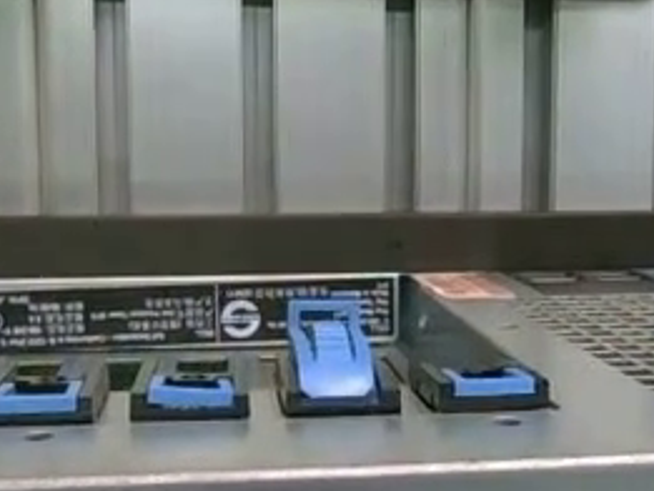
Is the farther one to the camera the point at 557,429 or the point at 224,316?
the point at 224,316

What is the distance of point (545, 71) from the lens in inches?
11.12

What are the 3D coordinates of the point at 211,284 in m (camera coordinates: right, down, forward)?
(-0.030, 0.010, 0.260)

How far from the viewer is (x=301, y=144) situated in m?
0.275

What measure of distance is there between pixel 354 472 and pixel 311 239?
155 millimetres

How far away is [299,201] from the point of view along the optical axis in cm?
27.6

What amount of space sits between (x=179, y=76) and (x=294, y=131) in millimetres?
35

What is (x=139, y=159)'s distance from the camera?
0.886 feet

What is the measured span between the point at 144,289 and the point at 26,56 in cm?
7.0

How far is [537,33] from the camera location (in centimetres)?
28.1

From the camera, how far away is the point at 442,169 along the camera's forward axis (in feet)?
0.921

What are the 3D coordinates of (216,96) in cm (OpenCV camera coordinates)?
(-3.0, -4.1, 27.1)

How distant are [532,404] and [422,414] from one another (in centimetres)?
1.5

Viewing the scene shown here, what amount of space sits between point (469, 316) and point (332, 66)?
0.322 ft

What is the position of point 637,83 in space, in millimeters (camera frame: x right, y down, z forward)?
(91, -47, 286)

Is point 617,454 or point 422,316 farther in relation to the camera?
point 422,316

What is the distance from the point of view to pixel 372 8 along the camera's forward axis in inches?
10.79

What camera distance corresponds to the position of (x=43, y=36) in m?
0.264

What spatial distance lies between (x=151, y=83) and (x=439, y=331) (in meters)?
0.107

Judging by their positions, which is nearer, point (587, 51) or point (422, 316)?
point (422, 316)

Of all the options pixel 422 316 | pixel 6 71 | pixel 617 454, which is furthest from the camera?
pixel 6 71

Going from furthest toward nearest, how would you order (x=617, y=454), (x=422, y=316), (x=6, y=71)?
(x=6, y=71)
(x=422, y=316)
(x=617, y=454)

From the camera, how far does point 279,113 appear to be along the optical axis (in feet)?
0.898
